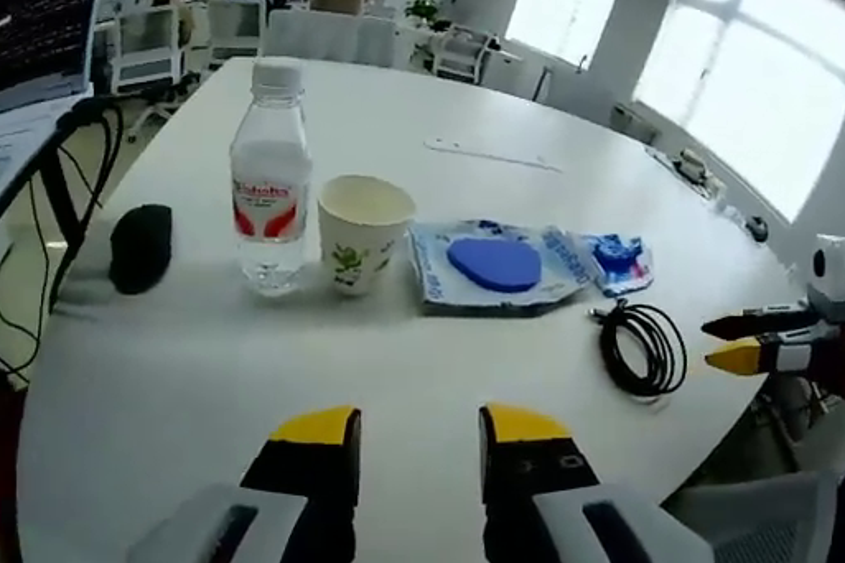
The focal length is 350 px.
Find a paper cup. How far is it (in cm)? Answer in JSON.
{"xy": [364, 211], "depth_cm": 28.0}
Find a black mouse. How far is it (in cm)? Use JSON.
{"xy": [140, 239], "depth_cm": 22.4}
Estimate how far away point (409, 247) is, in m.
0.347
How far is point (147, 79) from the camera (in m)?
1.511
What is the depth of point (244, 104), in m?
0.536
